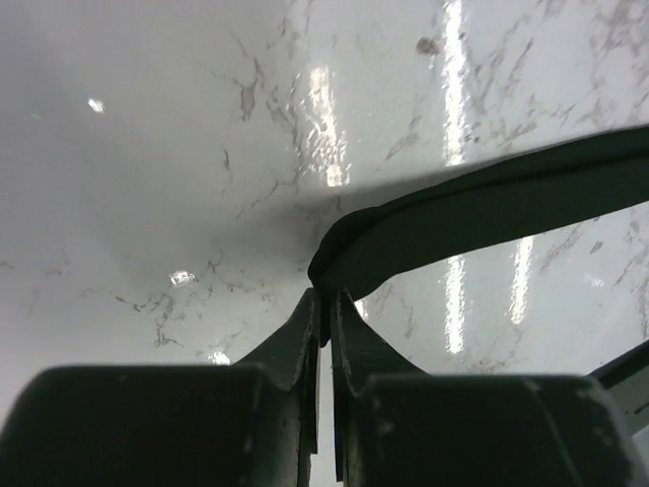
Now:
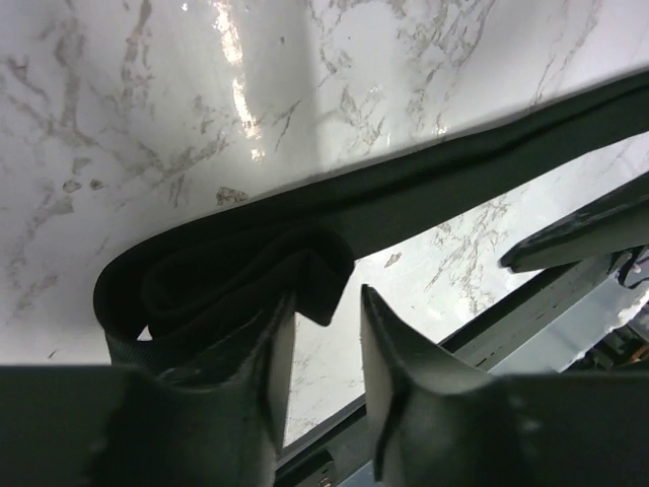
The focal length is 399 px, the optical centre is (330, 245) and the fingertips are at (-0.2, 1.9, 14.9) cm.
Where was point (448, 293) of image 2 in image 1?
[627, 301]
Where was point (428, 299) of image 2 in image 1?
[611, 301]
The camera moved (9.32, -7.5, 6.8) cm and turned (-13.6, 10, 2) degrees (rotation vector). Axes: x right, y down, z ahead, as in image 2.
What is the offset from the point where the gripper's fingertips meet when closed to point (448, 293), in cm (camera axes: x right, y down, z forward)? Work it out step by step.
Match in image 1: (627, 301)
Lens distortion: small
With the camera's turn undone = (627, 301) rotated by (13.6, -10, -2) degrees = (530, 197)
Shift in y = 197 - 293 = -96 px
Pixels from centre = 197 - 245 = -48 px
Depth = (focal length * move down - pixels from centre * move ahead) / shift = (399 * (-7.5) - (-48) * 6.8) / (-96) = (-2992.5 - (-326.4)) / (-96) = -2666.1 / (-96) = 27.8 cm
Right of the camera = (x - centre x) * depth / focal length = (448 - 330) * 27.8 / 399 = 8.2 cm
Down from the camera = (y - centre y) * depth / focal length = (293 - 245) * 27.8 / 399 = 3.3 cm
Offset = (right, down, depth) - fingertips = (8.2, 3.3, 27.8) - (-0.2, 1.9, 14.9) = (8.4, 1.4, 12.9) cm
Between the fingers? no
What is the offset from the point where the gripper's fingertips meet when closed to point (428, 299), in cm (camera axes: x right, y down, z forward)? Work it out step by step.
Match in image 1: (611, 301)
Lens distortion: small
With the camera's turn undone = (611, 301) rotated by (13.6, -10, -2) degrees = (517, 197)
Shift in y = 197 - 299 = -102 px
Pixels from centre = 197 - 245 = -48 px
Depth = (focal length * move down - pixels from centre * move ahead) / shift = (399 * (-7.5) - (-48) * 6.8) / (-102) = (-2992.5 - (-326.4)) / (-102) = -2666.1 / (-102) = 26.1 cm
Right of the camera = (x - centre x) * depth / focal length = (428 - 330) * 26.1 / 399 = 6.4 cm
Down from the camera = (y - centre y) * depth / focal length = (299 - 245) * 26.1 / 399 = 3.5 cm
Offset = (right, down, depth) - fingertips = (6.4, 3.5, 26.1) - (-0.2, 1.9, 14.9) = (6.6, 1.6, 11.2) cm
Between the fingers? no
